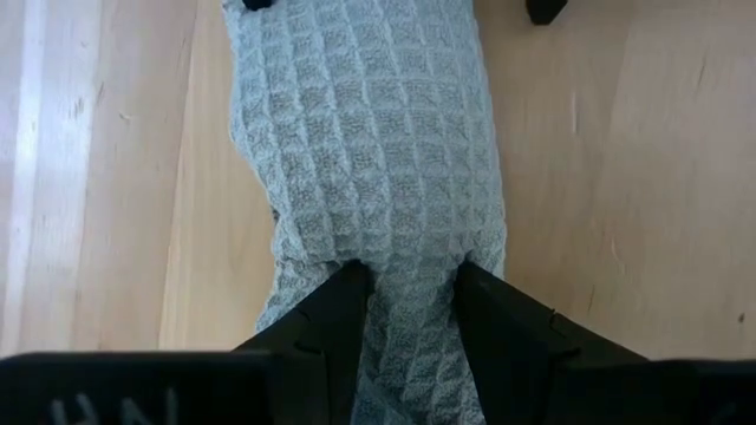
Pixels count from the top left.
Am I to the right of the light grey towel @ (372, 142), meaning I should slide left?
yes
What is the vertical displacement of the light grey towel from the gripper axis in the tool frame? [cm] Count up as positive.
4.1
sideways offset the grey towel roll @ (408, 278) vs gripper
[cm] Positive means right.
-0.4
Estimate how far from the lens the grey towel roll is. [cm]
9.4
